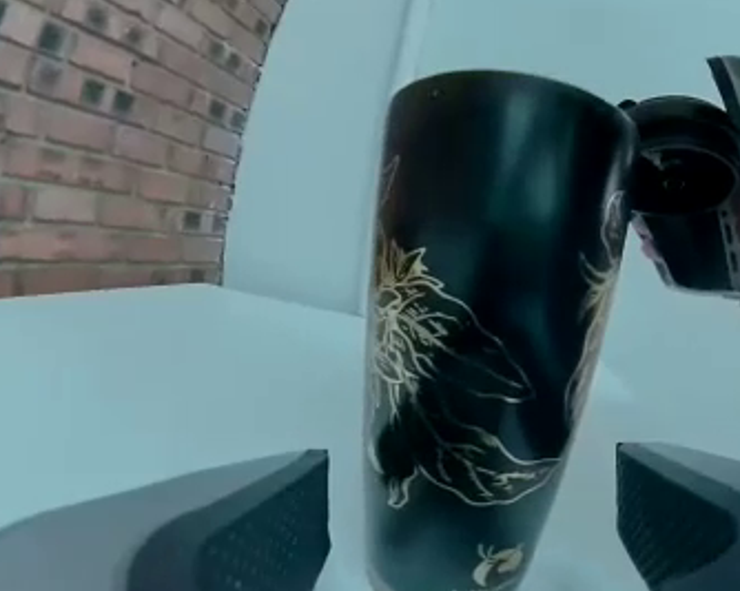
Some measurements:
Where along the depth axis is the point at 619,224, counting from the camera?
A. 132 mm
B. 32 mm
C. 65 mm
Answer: C
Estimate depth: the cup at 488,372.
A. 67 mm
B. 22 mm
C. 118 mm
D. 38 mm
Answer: A
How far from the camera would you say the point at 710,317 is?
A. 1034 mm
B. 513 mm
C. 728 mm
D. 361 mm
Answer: D
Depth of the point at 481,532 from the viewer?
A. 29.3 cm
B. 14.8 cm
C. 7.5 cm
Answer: C
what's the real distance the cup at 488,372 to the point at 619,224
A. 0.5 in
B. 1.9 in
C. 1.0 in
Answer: B
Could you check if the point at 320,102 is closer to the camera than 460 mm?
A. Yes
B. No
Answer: B
